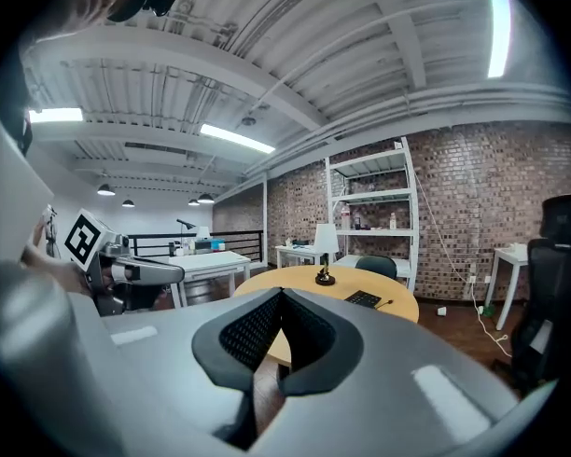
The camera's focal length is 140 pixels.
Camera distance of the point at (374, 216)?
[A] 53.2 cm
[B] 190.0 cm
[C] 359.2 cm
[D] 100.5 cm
[B]

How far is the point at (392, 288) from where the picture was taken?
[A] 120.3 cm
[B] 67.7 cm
[B]

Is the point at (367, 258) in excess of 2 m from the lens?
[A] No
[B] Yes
[A]

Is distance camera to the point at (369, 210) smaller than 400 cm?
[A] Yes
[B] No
[A]

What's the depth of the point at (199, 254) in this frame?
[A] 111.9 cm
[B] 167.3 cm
[B]

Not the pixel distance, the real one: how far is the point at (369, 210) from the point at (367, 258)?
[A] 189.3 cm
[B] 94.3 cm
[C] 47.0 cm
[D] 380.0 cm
[B]

